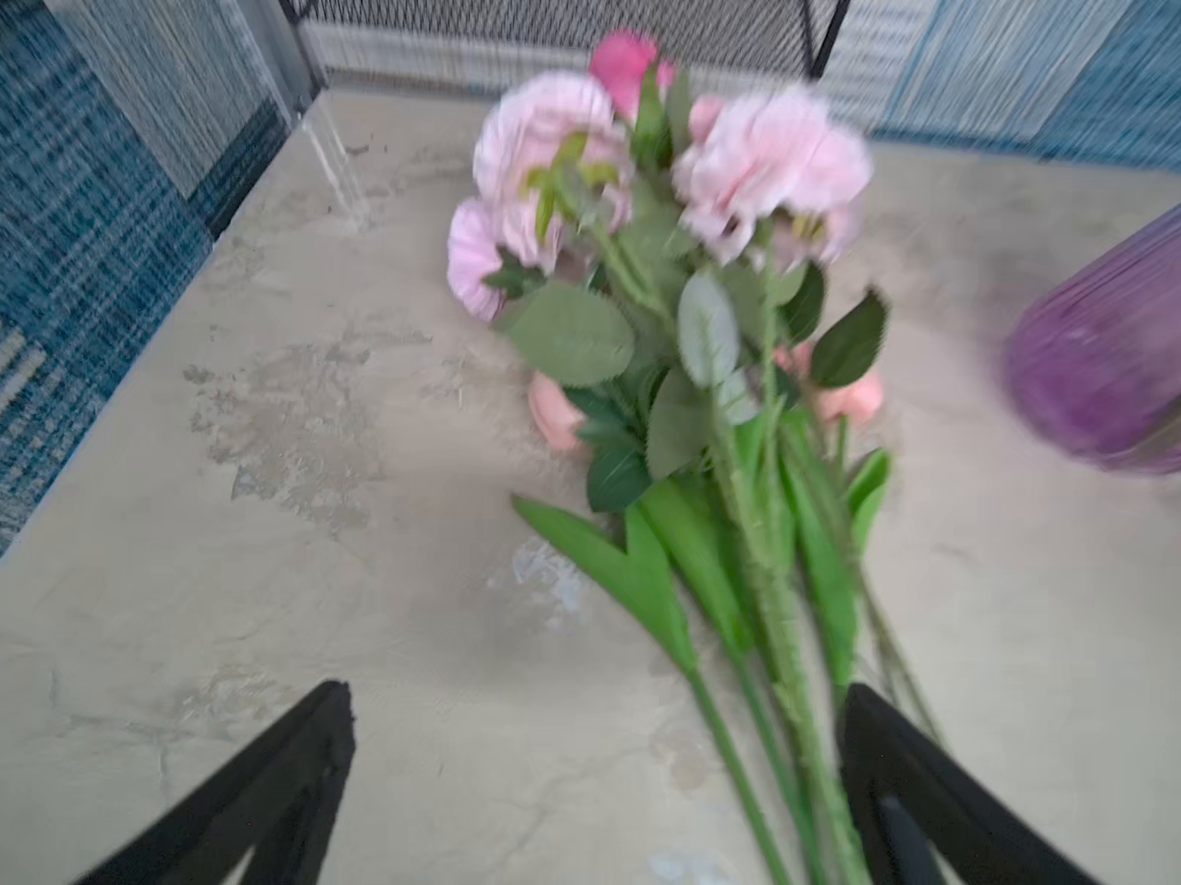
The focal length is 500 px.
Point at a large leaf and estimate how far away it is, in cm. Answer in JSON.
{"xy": [571, 333], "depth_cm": 22.8}
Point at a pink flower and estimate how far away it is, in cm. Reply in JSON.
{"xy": [625, 53], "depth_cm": 22.0}
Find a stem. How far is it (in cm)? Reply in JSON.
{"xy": [694, 677], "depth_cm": 20.4}
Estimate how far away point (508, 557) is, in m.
0.230
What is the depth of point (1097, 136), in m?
0.412
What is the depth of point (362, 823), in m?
0.182
